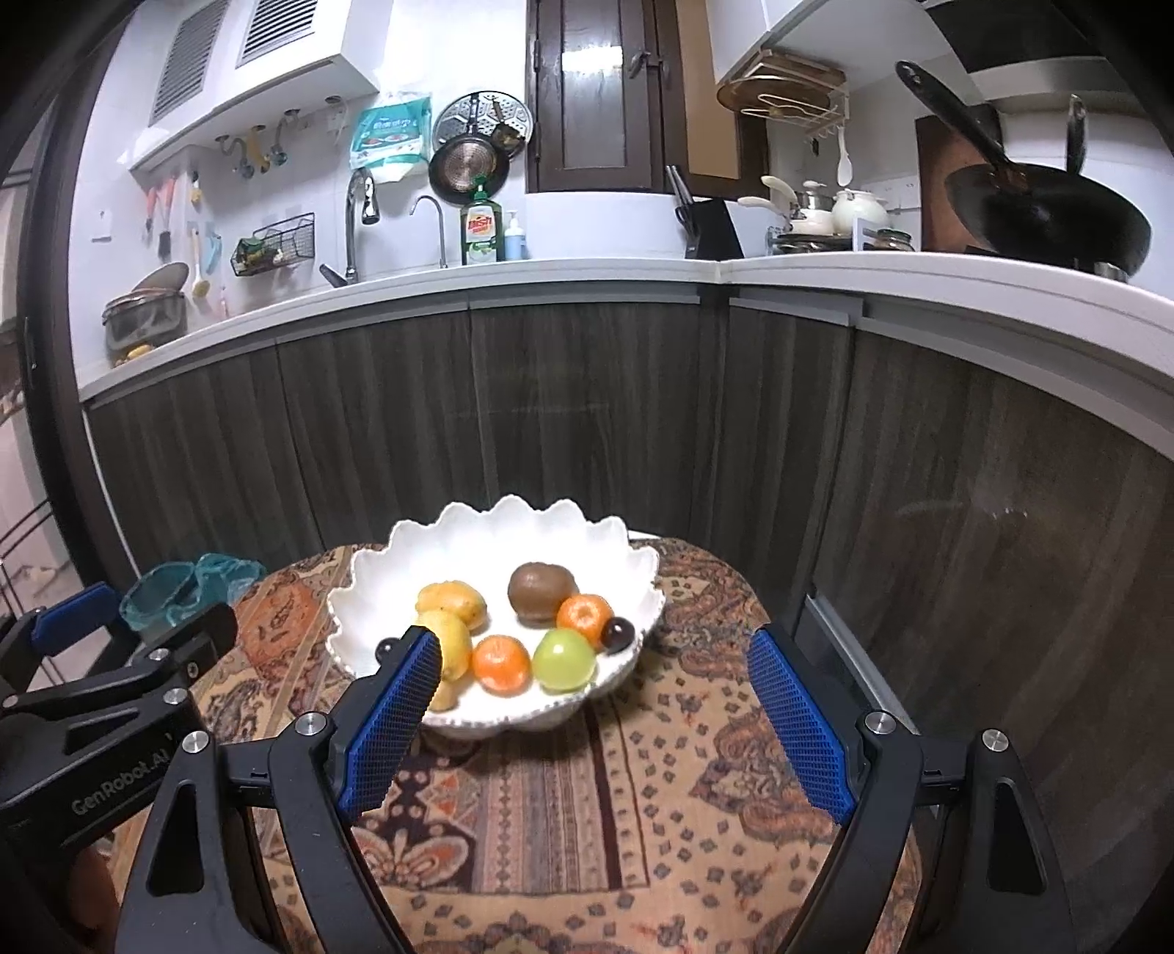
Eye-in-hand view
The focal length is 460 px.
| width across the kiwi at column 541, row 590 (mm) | 52 |
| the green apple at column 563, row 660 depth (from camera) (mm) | 314 |
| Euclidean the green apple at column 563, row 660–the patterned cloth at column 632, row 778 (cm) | 9.9 |
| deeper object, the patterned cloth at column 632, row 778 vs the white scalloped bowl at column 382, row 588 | white scalloped bowl |
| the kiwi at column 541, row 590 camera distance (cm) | 37.7 |
